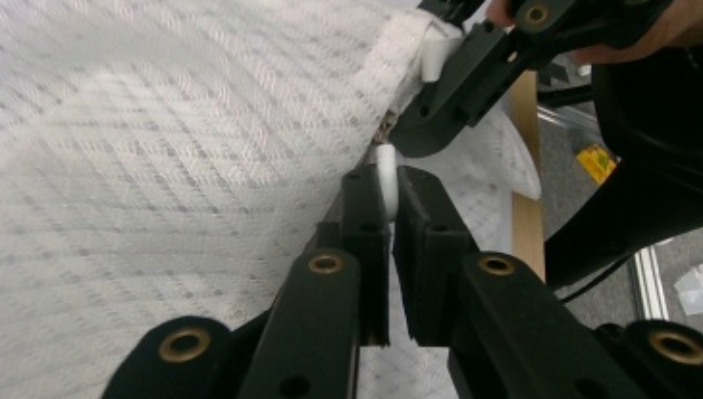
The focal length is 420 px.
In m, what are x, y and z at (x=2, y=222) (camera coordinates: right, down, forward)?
(-0.104, 0.007, 0.125)

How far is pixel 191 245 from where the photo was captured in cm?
13.9

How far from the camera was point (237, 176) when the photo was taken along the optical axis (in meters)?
0.136

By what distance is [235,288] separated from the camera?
14.4 centimetres

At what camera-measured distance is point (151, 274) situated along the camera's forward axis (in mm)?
137

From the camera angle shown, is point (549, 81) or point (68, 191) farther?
point (549, 81)

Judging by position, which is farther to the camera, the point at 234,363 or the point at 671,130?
the point at 671,130

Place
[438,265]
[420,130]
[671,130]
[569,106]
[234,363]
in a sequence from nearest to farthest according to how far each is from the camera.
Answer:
[234,363] < [438,265] < [420,130] < [671,130] < [569,106]

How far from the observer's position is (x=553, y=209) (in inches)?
42.00

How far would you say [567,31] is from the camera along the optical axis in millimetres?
108

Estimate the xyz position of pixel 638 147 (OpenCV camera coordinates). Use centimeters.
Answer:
(14.8, -2.7, 21.3)

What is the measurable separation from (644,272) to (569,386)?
1.216 meters

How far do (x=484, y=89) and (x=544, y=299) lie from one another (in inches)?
2.77

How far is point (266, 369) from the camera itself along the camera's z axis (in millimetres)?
50

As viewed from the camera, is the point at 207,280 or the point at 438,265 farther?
the point at 207,280

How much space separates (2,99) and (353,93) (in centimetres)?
11.6

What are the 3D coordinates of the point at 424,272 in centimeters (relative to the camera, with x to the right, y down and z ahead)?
(1.4, 1.4, 8.0)

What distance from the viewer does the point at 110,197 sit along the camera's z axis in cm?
13.3

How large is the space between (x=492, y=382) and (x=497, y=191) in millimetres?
150

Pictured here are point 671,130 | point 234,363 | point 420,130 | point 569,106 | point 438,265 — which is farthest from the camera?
point 569,106

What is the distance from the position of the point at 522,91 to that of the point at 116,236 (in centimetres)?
23.6

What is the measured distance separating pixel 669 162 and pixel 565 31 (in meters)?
0.150

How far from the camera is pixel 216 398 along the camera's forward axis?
0.052m
